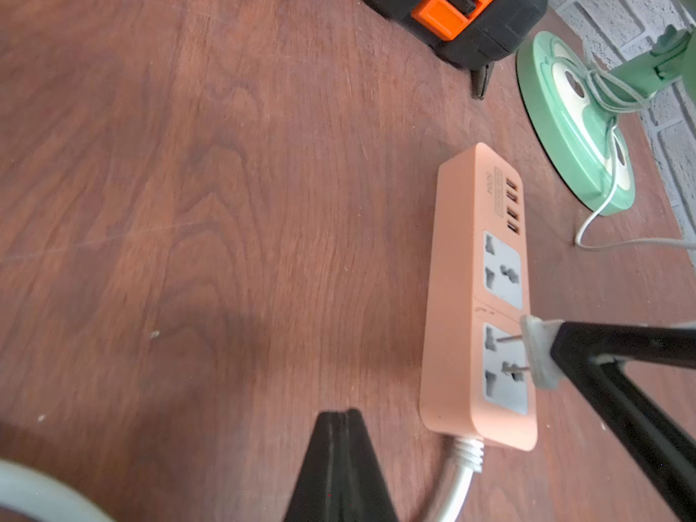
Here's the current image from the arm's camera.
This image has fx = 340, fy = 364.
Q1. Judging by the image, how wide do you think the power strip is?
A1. approximately 54 millimeters

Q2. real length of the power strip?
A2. approximately 143 millimeters

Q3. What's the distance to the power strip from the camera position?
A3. approximately 145 millimeters

